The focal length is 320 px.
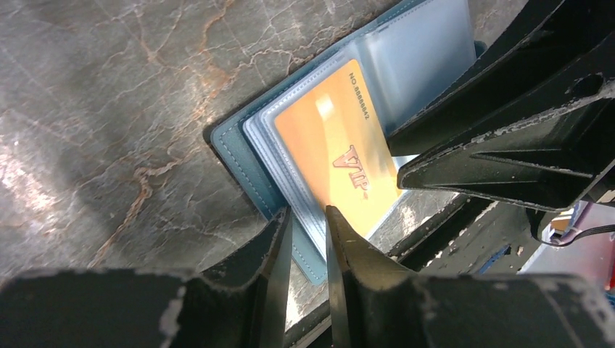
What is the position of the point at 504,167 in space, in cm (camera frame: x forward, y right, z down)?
(14.9, 9.1, -0.4)

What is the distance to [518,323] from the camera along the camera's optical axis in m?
0.030

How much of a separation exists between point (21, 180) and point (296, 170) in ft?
0.310

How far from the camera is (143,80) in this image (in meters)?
0.109

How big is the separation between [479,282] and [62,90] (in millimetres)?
122

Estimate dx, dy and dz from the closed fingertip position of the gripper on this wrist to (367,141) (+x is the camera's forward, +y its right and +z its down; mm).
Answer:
(12, 30, -36)

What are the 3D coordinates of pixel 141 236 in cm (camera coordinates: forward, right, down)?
(12.0, -6.6, 2.3)

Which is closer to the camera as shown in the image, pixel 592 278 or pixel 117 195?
pixel 117 195

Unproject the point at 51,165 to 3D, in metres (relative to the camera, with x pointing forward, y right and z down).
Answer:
(0.100, -0.084, -0.003)

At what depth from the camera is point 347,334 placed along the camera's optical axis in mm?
61

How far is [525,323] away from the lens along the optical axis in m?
0.030

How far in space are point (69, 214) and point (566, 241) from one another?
0.512 meters

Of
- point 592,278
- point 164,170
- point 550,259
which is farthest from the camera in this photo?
point 592,278

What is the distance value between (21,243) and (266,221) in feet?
0.286

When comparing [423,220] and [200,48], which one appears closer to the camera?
[200,48]

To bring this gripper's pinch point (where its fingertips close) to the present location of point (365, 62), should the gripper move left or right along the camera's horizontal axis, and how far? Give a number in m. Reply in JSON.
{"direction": "right", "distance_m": 0.028}

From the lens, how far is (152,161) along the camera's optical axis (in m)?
0.116

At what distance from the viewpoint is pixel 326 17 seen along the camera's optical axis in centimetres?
14.6

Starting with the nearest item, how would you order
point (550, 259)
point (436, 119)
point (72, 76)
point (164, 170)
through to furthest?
point (72, 76) → point (164, 170) → point (436, 119) → point (550, 259)

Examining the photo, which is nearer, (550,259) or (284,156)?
(284,156)

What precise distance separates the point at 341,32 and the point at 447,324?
148 mm

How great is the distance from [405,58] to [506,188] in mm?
84

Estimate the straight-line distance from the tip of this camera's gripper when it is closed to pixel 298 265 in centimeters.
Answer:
3.4

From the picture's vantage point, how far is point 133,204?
11.6 centimetres

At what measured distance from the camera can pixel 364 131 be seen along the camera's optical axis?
15.9 cm

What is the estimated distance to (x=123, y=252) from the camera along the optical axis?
11.7 centimetres

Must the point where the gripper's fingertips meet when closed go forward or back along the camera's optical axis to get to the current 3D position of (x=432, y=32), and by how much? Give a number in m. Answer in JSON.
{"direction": "forward", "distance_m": 0.023}
